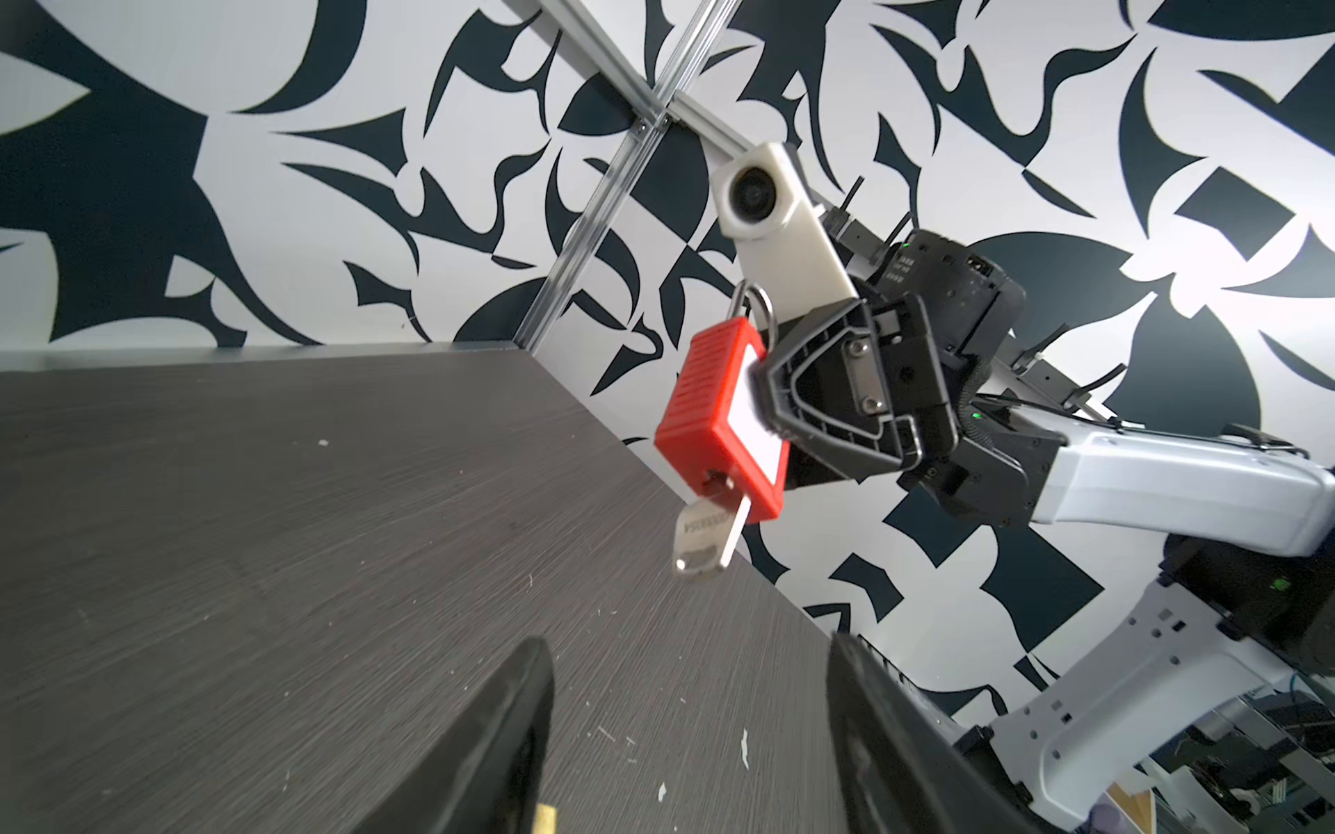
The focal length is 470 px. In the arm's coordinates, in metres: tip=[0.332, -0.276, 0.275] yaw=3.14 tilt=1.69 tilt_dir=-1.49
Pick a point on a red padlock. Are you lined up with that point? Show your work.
Red padlock: pixel (711, 426)
Spot straight below the gripper: below the image
Gap right in the image ≈ -0.014 m
Gap up in the image ≈ 0.030 m
Image right, in the arm's axes = (cos(yaw), sin(yaw)) = (cos(3.14), sin(3.14)) = (-1.000, 0.002)
Image up, in the arm's axes = (-sin(yaw), cos(yaw)) = (-0.002, -1.000)
Move = gap right * image right + gap up * image up = -0.014 * (-1.000, 0.002) + 0.030 * (-0.002, -1.000) = (0.014, -0.030) m
Goal = tip + move = (0.332, -0.276) + (0.014, -0.030) = (0.346, -0.306) m
Distance to move = sqrt(0.014^2 + (-0.030)^2) = 0.033 m
Lined up (within 0.02 m)? 0.033 >= 0.02, so no
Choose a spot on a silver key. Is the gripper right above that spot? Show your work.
Silver key: pixel (711, 541)
Spot straight below the gripper: below the image
Gap right in the image ≈ 0.000 m
Gap up in the image ≈ 0.025 m
Image right, in the arm's axes = (cos(yaw), sin(yaw)) = (cos(3.14), sin(3.14)) = (-1.000, 0.002)
Image up, in the arm's axes = (-sin(yaw), cos(yaw)) = (-0.002, -1.000)
Move = gap right * image right + gap up * image up = 0.000 * (-1.000, 0.002) + 0.025 * (-0.002, -1.000) = (0.000, -0.025) m
Goal = tip + move = (0.332, -0.276) + (0.000, -0.025) = (0.332, -0.301) m
Distance to move = sqrt(0.000^2 + (-0.025)^2) = 0.025 m
Lined up (within 0.02 m)? 0.025 >= 0.02, so no
